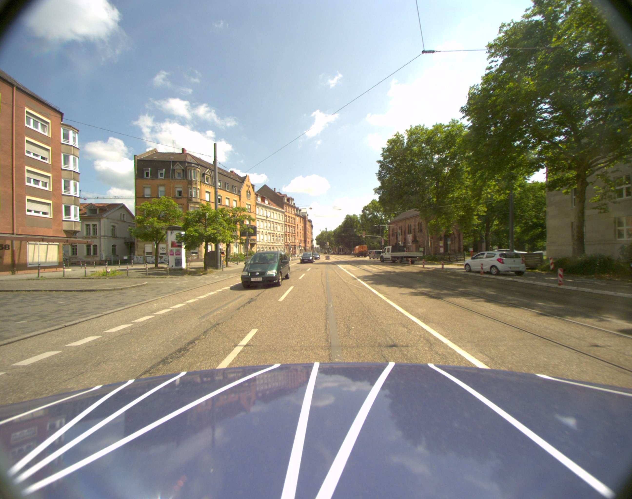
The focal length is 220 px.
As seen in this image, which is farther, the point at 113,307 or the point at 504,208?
the point at 504,208

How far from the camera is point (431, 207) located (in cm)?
2999

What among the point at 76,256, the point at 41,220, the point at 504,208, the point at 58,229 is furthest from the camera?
the point at 504,208

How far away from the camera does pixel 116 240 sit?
1603 inches

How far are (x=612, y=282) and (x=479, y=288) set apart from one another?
322 inches

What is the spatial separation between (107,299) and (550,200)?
38685 mm

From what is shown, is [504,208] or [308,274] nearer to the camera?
[308,274]

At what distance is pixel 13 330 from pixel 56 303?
12.3 ft

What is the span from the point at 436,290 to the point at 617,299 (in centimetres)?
497

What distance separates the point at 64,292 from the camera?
10.2 metres

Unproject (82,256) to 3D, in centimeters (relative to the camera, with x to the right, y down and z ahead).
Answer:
(-4018, 78, 3801)

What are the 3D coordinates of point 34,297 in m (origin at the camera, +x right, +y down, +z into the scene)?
(-12.11, 1.96, 9.49)

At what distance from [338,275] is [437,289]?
7389 mm

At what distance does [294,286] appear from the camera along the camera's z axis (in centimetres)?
1110

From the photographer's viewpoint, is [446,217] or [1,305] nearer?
[1,305]

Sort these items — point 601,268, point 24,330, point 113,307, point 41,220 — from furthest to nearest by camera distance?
point 41,220 → point 601,268 → point 113,307 → point 24,330

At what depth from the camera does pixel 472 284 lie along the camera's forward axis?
1059cm

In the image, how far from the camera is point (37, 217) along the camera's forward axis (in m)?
20.8

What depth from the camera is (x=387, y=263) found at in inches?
1206

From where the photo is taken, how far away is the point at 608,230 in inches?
779

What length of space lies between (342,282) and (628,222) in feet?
87.1

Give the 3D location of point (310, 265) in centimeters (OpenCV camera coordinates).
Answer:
(-82, 167, 2743)

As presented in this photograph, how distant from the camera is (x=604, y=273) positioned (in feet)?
41.1
